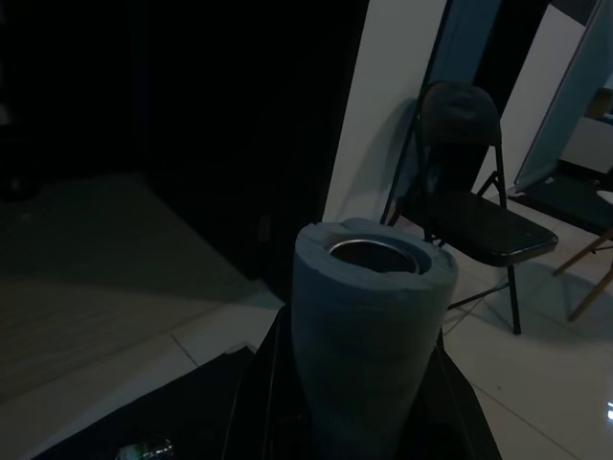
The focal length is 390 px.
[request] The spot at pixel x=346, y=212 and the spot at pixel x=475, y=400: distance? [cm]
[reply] 98.8 cm
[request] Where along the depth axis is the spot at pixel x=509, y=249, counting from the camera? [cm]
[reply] 89.9 cm
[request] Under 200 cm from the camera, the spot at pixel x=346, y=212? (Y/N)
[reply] Y
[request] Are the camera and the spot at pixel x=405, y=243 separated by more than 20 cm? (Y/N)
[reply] N
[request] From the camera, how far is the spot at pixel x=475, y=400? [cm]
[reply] 6.9 cm
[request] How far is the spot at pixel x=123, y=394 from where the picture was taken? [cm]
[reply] 80.2 cm
